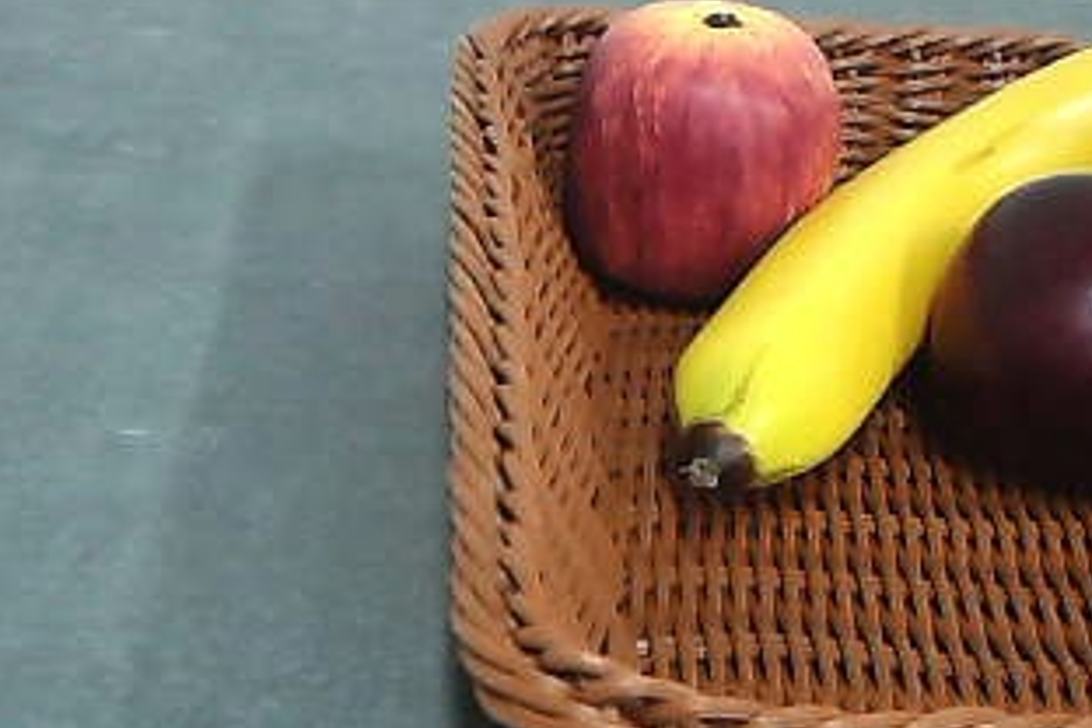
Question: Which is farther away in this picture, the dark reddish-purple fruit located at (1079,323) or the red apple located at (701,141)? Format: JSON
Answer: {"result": "red apple"}

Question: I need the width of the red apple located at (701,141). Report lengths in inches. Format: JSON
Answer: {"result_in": 2.7}

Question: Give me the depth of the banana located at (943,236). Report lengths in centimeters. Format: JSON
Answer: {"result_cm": 37.1}

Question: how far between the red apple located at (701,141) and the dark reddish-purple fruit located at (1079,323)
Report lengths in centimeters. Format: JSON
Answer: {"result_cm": 10.2}

